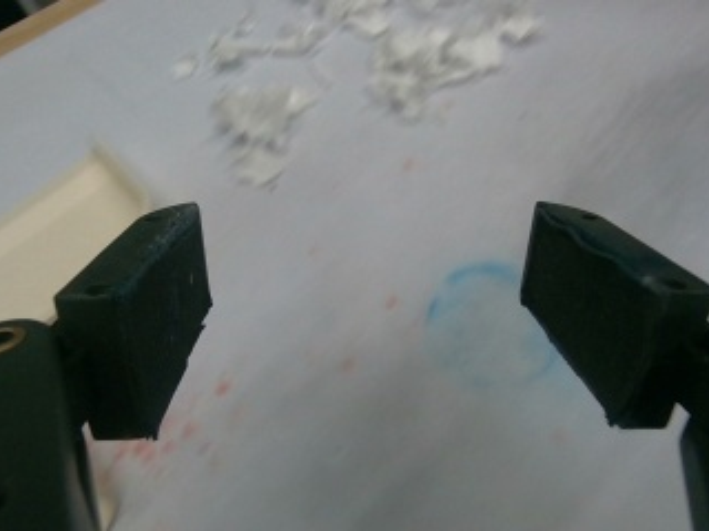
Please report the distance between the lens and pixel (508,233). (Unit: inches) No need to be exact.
Roughly 8 in from the viewpoint.
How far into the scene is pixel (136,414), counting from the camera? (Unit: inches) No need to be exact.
Pixel (136,414) sits about 3 in away.
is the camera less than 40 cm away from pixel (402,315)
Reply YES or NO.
YES
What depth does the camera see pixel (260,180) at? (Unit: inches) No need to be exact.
Roughly 9 in.
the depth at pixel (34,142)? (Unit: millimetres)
Looks like 278 mm.
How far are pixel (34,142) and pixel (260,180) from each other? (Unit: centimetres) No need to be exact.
roughly 16 cm
